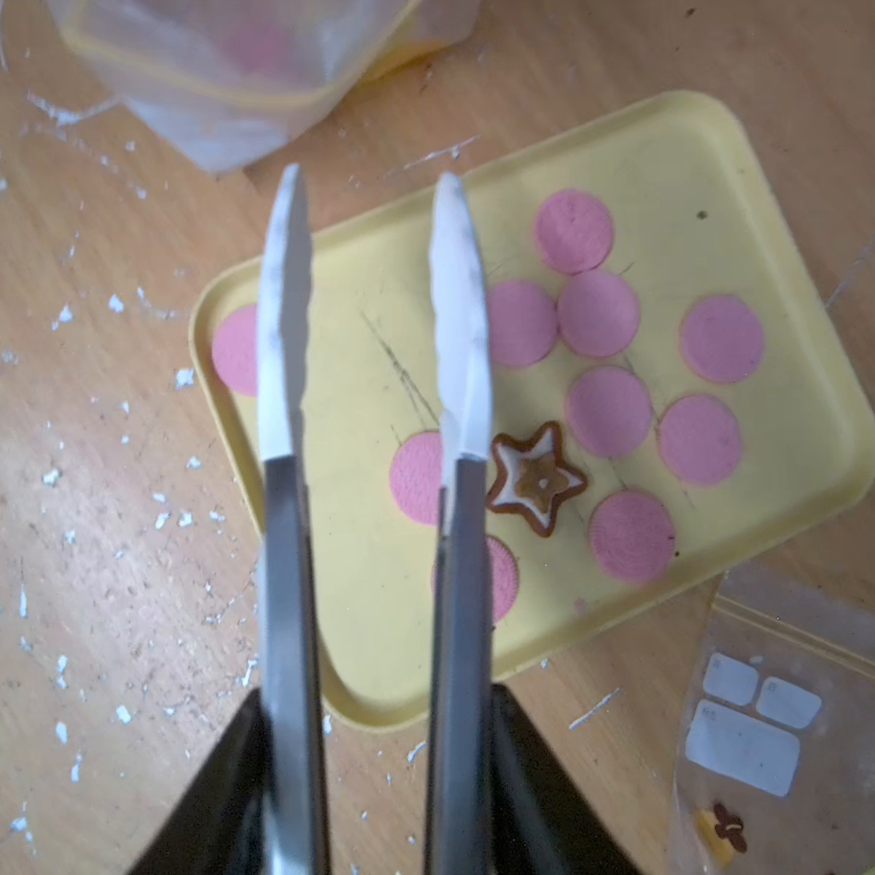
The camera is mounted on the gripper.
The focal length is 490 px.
Q1. To put the star where the yellow tray at x=666, y=159 is, should it go right or left in the photo?
[A] right
[B] left
A1. A

Q2. Judging by the image, which way, down or up, should the yellow tray at x=666, y=159 go to reach the star?
[A] up
[B] down
A2. B

Q3. To be horizontally centred in the wrist-camera photo, does the pink cookie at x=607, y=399 need to move right or left?
[A] right
[B] left
A3. B

Q4. Would the gripper's fingertips be past the star after a 10 inches push forward?
[A] No
[B] Yes
A4. B

